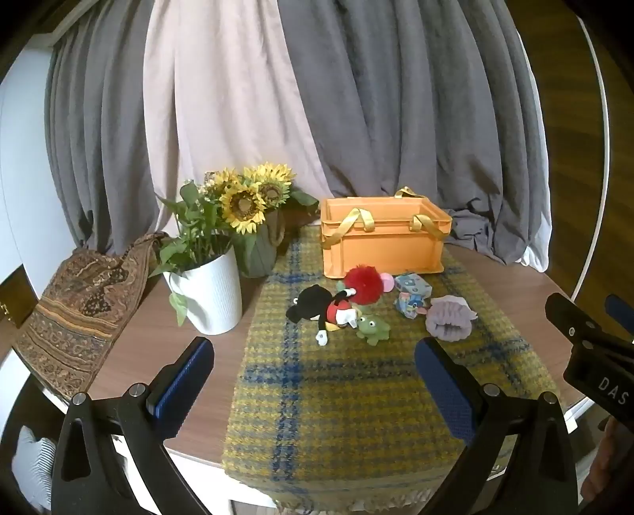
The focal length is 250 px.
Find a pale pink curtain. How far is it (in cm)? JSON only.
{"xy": [222, 99], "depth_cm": 48.0}
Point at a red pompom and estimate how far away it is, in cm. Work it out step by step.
Location: (361, 285)
Endpoints: (357, 266), (371, 303)
Span in the image = √((371 − 357)² + (303 − 266)²) = 40 px
True span ≈ 7.4 cm
Distance = focal length × true span ÷ span in the image = 250 × 7.4 ÷ 40 = 46.2 cm
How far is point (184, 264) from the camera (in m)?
0.340
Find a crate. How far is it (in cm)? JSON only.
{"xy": [382, 242], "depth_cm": 49.9}
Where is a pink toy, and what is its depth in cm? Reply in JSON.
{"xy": [388, 283], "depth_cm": 47.6}
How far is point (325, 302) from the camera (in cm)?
40.3
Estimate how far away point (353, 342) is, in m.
0.381
